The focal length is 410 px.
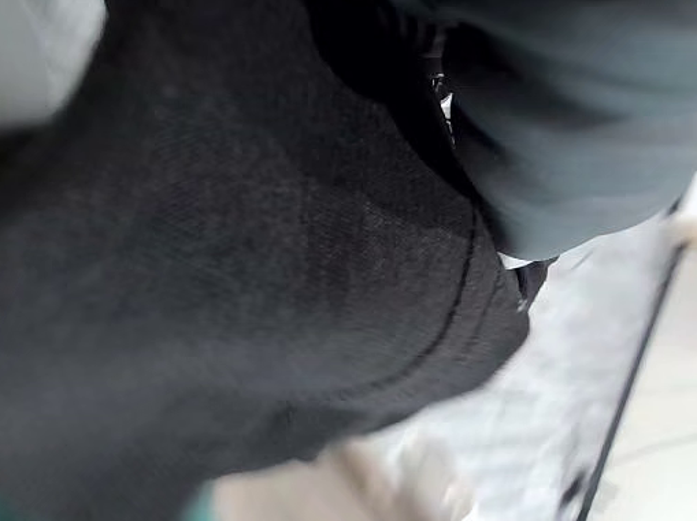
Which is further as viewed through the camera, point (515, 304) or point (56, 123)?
point (515, 304)

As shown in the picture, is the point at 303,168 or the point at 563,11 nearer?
the point at 563,11

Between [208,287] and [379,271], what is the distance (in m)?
0.028

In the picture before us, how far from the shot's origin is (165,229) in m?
0.066

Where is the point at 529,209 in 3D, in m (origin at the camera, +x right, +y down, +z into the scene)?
(0.034, -0.010, 0.075)

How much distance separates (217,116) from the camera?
0.218 ft

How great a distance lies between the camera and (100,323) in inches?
2.57

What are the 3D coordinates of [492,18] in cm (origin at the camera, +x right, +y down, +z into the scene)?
(2.1, -3.5, 5.8)

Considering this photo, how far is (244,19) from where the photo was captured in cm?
6.6

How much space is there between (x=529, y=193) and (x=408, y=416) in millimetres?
58

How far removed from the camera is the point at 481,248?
0.075m

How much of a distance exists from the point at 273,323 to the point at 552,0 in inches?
2.43

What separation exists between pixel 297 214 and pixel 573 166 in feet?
0.154

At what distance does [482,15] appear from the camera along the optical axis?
59 millimetres

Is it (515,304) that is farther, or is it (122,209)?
(515,304)

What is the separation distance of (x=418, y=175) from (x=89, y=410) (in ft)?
0.225

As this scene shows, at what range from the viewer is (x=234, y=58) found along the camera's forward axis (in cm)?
6.6

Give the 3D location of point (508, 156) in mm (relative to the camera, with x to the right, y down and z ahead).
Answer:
(27, -18, 68)

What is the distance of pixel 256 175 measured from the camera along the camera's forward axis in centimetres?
6.9

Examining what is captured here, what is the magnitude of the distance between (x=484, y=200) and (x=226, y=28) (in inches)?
2.04

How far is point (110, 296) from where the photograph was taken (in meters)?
0.065
